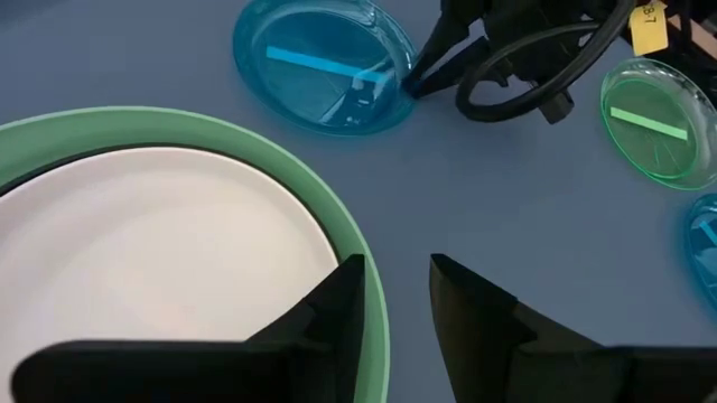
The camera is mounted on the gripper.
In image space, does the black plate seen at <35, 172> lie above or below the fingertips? In the 2D image, the black plate seen at <35, 172> is above the fingertips.
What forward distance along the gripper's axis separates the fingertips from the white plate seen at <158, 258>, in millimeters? 93 millimeters more.
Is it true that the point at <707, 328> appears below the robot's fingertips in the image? Yes.
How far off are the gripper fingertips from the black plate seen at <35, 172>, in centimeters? About 20.1 centimeters from the black plate seen at <35, 172>.
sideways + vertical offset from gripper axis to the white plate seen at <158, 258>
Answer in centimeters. The in-plane displacement from the gripper axis to the white plate seen at <158, 258> amounts to 13.1 centimeters left and 4.7 centimeters down.
